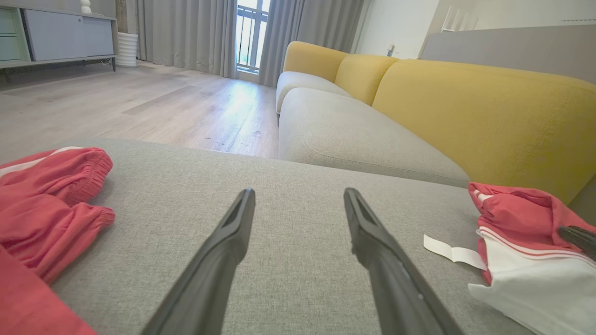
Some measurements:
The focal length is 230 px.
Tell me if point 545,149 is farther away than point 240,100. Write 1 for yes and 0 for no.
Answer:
0
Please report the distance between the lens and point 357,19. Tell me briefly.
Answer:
About 309.2 centimeters.
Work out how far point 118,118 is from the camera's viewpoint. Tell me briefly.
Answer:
Somewhere near 127.7 centimeters.
